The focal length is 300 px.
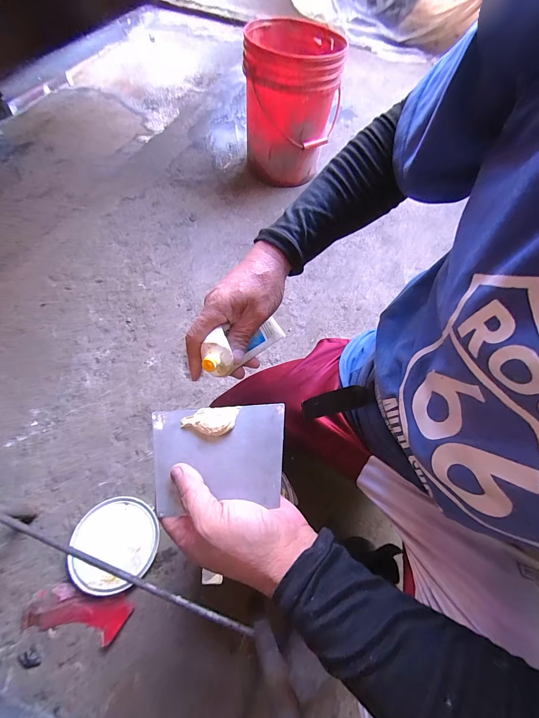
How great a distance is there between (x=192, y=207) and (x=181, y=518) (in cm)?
104.3

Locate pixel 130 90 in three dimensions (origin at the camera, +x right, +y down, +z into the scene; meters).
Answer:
(-0.735, -1.415, 1.566)

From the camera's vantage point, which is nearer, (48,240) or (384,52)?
(48,240)

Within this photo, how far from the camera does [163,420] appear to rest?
27.5 centimetres

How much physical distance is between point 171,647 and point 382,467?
19.74 inches

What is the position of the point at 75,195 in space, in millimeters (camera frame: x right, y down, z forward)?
(-738, -623, 1130)

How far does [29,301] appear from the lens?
78.3 centimetres

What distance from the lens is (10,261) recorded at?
95.2 centimetres

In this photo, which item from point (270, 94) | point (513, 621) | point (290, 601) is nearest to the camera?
point (290, 601)

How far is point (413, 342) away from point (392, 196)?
173mm

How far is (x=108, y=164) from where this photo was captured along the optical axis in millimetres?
1241

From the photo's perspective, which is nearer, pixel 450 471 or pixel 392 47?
pixel 450 471

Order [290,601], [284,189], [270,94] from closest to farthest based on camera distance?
[290,601]
[270,94]
[284,189]

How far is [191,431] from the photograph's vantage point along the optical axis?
0.886ft

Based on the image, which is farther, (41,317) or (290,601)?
(41,317)

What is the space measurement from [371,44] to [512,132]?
8.658ft

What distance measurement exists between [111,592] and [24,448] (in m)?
0.341

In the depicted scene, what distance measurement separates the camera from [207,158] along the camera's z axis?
3.918ft

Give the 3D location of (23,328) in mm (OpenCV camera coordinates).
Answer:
(-618, -77, 746)

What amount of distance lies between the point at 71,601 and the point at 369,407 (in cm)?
60.8

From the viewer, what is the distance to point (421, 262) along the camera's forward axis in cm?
101.3

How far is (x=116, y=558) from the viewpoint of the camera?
0.545 m

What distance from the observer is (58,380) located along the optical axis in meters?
0.696
